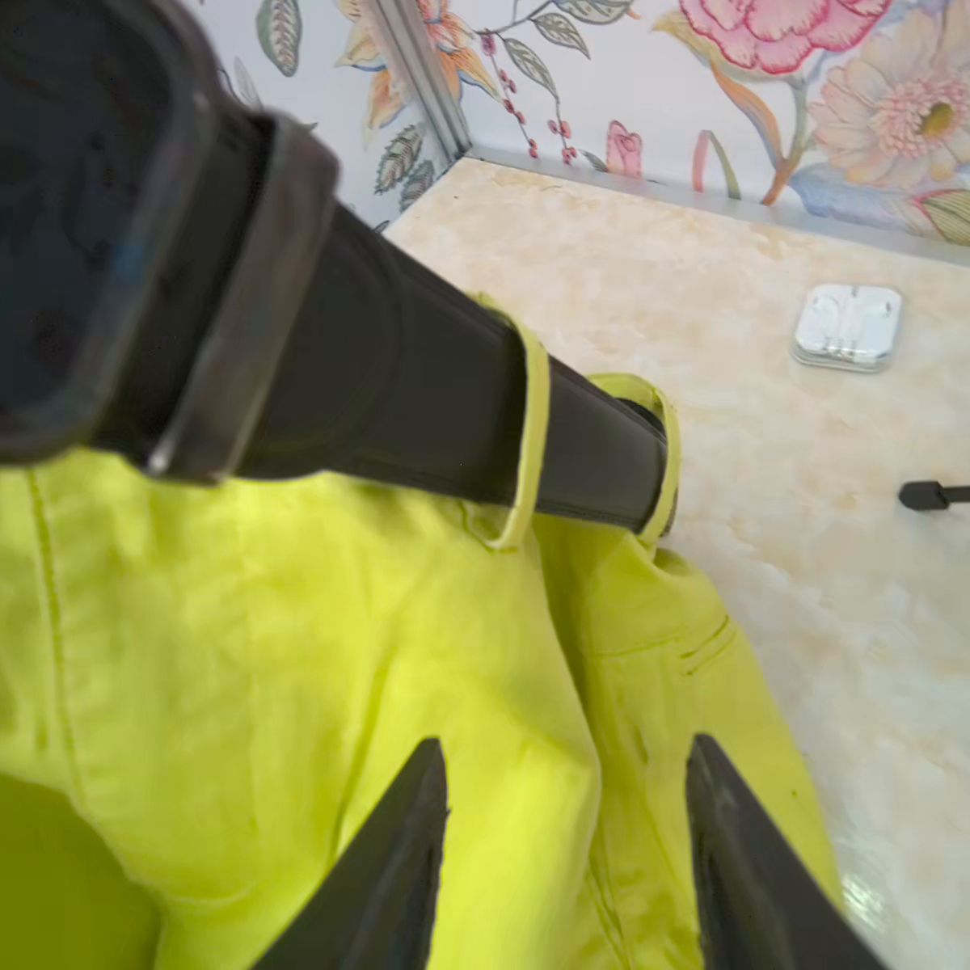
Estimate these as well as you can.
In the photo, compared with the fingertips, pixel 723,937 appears lower.
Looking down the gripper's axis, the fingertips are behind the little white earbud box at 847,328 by 28.9 cm.
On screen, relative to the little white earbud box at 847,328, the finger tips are lower.
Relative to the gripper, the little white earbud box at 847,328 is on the right.
